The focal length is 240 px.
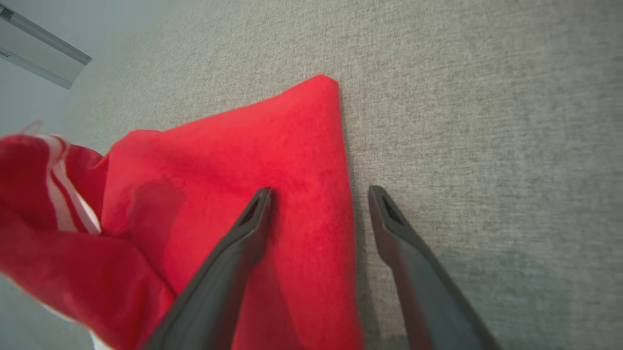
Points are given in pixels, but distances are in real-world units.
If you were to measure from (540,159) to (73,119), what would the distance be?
18.40 inches

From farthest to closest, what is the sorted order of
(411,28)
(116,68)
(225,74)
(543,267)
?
(116,68)
(225,74)
(411,28)
(543,267)

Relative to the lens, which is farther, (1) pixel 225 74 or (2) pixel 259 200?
(1) pixel 225 74

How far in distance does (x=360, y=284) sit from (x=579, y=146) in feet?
0.309

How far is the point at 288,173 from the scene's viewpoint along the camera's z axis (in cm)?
11.6

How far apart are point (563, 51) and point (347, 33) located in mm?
97

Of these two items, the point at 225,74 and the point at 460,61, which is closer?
the point at 460,61

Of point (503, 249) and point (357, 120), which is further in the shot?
point (357, 120)

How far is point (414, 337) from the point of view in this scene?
0.062m

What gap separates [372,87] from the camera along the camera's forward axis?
0.397 ft

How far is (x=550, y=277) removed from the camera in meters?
0.075

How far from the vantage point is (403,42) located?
0.120 metres

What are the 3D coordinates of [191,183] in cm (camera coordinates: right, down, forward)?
(-7.4, 0.7, 14.5)

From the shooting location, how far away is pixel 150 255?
0.449 feet

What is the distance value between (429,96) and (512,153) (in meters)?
0.040

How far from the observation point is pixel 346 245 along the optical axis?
100 millimetres

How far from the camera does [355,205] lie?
108mm

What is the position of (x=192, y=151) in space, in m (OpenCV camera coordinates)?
(-0.072, -0.013, 0.142)

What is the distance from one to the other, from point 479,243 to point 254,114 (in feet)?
0.397

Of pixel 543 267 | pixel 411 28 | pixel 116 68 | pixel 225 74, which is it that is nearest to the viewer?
pixel 543 267

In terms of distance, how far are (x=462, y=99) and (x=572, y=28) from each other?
49 millimetres

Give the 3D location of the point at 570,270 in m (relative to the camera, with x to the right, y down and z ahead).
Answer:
(0.084, 0.032, 0.074)

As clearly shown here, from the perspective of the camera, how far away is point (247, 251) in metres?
0.079
